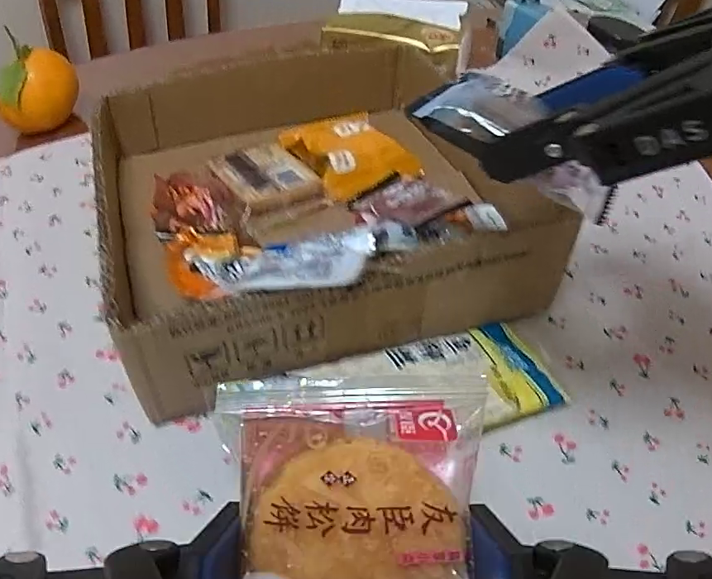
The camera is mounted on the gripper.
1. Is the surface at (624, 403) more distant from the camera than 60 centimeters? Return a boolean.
False
